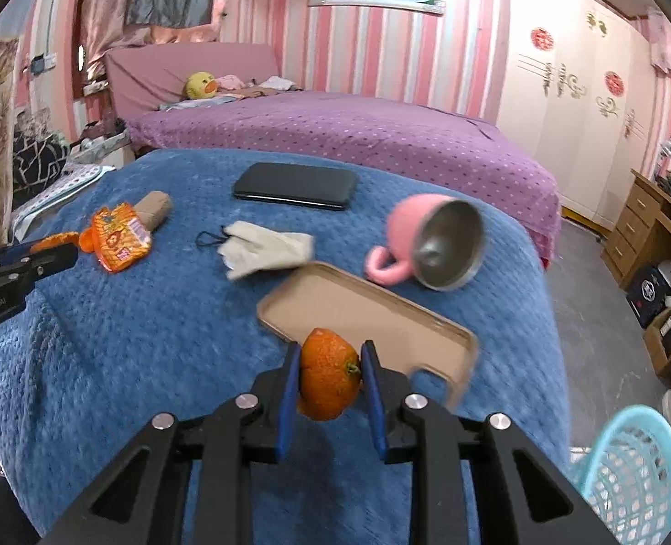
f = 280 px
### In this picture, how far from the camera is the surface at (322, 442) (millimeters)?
Roughly 132 millimeters.

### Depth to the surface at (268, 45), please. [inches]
Looks like 87.0 inches.

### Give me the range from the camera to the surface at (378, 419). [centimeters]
Around 7.2 centimeters.

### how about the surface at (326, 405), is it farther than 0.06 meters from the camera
Yes.

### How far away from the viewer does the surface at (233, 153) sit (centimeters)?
43.5 centimeters from the camera.

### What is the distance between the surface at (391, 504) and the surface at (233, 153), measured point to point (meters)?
My estimate is 0.506 meters.

